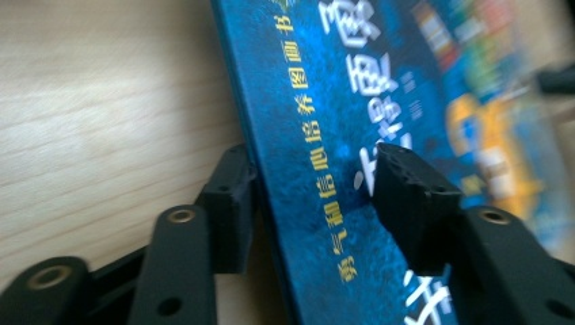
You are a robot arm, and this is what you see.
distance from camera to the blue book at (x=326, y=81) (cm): 11.4
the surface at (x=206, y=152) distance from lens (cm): 11.7
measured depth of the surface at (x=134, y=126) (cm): 10.5
